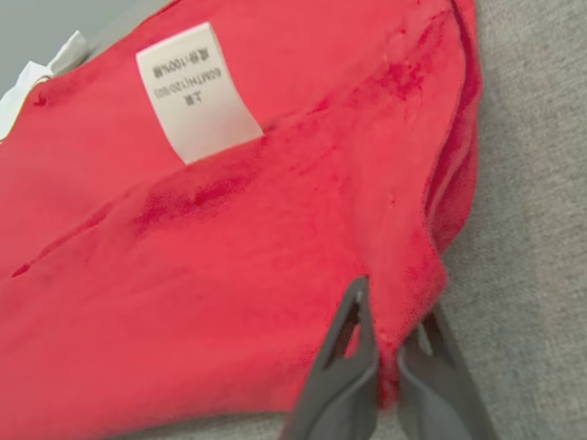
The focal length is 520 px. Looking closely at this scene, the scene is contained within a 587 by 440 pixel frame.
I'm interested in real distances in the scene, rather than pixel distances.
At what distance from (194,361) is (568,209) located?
0.333 feet

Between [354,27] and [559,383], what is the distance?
0.425 feet

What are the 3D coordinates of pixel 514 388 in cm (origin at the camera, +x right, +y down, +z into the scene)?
(4.3, 3.3, 9.4)

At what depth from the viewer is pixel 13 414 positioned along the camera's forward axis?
0.190 meters

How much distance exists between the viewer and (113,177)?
0.217 metres

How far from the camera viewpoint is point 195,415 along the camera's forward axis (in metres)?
0.140

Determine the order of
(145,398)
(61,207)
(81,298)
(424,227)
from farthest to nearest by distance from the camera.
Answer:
(61,207) > (81,298) > (145,398) > (424,227)

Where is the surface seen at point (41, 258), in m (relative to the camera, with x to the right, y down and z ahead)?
(-0.096, 0.016, 0.214)

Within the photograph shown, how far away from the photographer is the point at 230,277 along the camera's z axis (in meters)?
0.145

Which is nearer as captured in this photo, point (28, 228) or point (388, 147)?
point (388, 147)

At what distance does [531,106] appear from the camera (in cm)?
11.8

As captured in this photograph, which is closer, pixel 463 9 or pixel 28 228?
pixel 463 9

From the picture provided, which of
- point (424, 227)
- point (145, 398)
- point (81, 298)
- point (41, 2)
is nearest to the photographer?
point (424, 227)

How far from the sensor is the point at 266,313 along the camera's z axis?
135 mm

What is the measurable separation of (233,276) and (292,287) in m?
0.020

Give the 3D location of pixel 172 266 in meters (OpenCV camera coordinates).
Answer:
(-0.036, 0.014, 0.162)

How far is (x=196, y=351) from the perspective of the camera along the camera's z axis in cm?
14.5

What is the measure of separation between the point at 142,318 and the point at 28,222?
0.124 m

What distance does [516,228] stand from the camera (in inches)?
4.22

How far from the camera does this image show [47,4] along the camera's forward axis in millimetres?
760

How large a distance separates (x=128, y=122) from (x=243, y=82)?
7.0 cm

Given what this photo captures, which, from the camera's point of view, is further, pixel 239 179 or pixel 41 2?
pixel 41 2

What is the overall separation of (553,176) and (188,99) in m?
0.097
